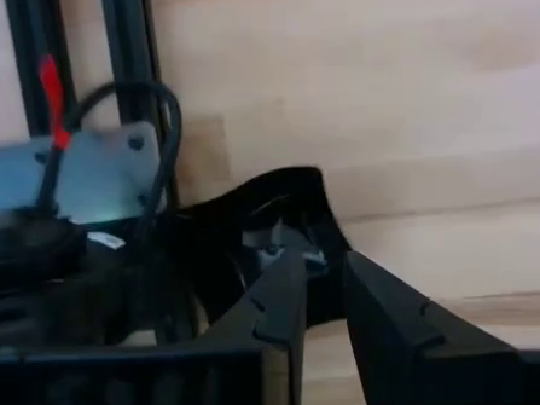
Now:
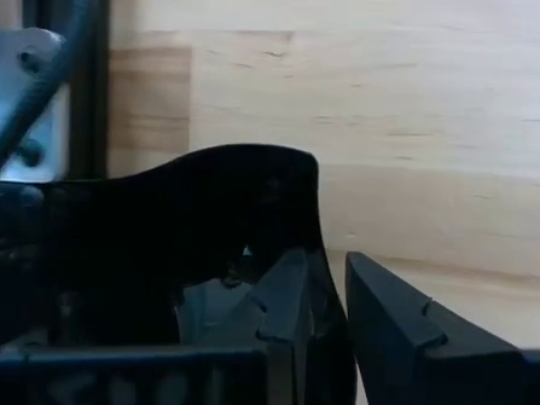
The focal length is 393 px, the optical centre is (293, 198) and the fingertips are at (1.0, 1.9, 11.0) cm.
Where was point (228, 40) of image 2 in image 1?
[247, 110]
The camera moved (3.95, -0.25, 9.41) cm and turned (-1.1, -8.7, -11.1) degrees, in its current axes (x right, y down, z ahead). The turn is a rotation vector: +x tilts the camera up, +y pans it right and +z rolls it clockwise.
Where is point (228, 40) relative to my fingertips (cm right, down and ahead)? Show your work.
Match in image 1: (247, 110)
Lens distortion: small
With the camera's turn undone = (247, 110) rotated by (1.1, 8.7, 11.1) degrees = (325, 101)
Shift in x = 325 − 228 = 97 px
Pixels from centre = 325 − 293 = 32 px
Depth = (focal length × move right − pixels from centre × move ahead) / shift = (393 × 3.95 − 32 × 9.41) / 97 = (1552.35 − 301.12) / 97 = 1251.23 / 97 = 12.9 cm
Right of the camera = (x − centre x) × depth / focal length = (228 − 293) × 12.9 / 393 = -2.1 cm
Down from the camera = (y − centre y) × depth / focal length = (40 − 198) × 12.9 / 393 = -5.2 cm
Offset = (right, down, depth) − fingertips = (-2.1, -5.2, 12.9) − (1.0, 1.9, 11.0) = (-3.1, -7.1, 1.9) cm
Between the fingers? no
